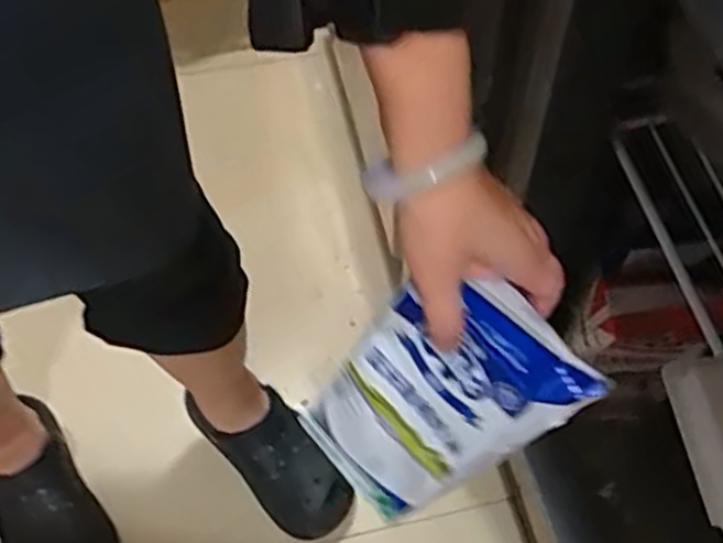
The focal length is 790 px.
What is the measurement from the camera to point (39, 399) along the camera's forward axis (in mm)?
1000

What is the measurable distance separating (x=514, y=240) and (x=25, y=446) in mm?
705

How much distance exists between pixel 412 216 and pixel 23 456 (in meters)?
0.675

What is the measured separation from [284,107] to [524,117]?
70.1 centimetres

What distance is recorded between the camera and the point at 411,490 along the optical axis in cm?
49.4

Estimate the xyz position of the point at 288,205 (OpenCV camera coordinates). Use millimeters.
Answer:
(-103, -92, 1174)

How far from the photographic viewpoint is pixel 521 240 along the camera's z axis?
1.334 ft

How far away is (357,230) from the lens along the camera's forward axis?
116.0cm

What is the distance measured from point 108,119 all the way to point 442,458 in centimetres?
29.4

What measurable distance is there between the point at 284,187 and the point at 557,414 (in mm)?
817

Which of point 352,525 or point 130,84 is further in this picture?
point 352,525

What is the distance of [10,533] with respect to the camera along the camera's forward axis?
894 millimetres

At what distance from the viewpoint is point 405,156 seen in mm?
389

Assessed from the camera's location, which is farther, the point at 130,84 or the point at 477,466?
the point at 130,84

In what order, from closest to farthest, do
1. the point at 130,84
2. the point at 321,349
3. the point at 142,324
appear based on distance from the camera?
the point at 130,84
the point at 142,324
the point at 321,349

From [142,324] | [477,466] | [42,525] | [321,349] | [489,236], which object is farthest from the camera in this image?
[321,349]

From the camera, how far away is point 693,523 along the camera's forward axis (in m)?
0.697

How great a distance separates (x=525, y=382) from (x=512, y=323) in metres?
0.033

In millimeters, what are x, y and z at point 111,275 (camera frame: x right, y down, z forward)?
(-159, 4, 521)

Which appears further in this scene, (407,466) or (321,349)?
(321,349)

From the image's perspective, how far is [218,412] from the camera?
0.849 meters

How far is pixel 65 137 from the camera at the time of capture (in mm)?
499

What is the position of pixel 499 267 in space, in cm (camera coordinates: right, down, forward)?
(7.2, -0.2, 41.2)
